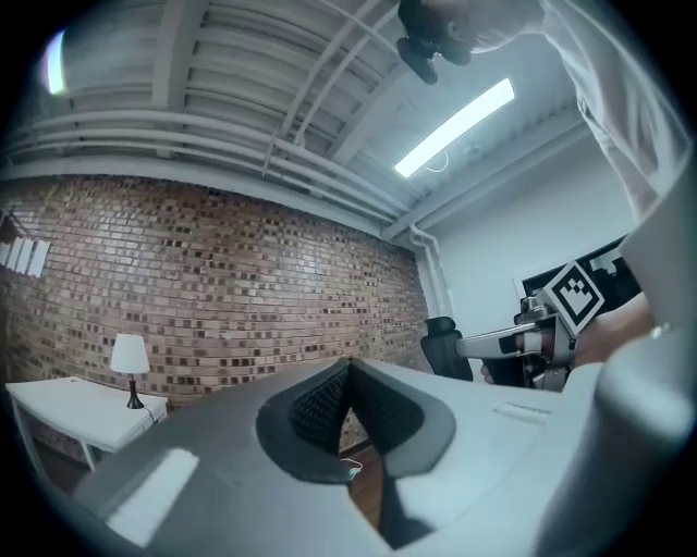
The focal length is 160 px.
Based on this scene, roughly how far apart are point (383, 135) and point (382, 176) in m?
0.58

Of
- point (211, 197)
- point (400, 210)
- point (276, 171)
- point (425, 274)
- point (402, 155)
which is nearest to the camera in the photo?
point (211, 197)

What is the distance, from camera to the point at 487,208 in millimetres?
1788

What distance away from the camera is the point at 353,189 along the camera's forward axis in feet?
5.32

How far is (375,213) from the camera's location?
201.0cm

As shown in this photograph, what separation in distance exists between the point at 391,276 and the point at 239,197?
1946 millimetres

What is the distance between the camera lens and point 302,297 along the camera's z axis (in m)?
1.31

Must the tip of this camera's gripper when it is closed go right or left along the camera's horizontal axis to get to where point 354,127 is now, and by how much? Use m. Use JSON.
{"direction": "right", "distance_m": 0.048}

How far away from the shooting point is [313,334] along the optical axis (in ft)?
4.12

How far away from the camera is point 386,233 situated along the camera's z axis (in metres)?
2.29

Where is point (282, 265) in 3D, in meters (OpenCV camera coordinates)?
(-0.541, -0.088, 1.302)

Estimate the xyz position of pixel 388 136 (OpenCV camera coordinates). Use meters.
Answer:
(0.442, -1.542, 1.450)

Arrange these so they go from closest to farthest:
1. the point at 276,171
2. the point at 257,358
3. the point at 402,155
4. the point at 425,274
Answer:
the point at 257,358, the point at 276,171, the point at 402,155, the point at 425,274

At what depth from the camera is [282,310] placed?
1182mm

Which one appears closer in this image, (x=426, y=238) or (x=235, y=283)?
(x=235, y=283)

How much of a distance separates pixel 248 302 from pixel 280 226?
0.74m

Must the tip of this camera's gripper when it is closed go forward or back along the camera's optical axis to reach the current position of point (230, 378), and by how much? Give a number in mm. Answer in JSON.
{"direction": "forward", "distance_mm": 701}

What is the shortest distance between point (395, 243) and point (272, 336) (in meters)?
2.15

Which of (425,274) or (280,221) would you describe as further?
(425,274)

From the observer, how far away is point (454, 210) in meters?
1.76

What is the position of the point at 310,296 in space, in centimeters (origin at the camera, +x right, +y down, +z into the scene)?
(-31.4, 16.9, 136.3)

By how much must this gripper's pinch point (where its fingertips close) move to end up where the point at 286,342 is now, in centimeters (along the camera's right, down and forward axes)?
(-45.6, 43.1, 100.8)

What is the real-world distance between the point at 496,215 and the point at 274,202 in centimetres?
272.9

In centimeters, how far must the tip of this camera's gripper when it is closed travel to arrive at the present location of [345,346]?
140.3

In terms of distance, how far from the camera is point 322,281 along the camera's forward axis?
4.885ft

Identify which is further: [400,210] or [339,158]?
[400,210]

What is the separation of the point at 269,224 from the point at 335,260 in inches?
28.54
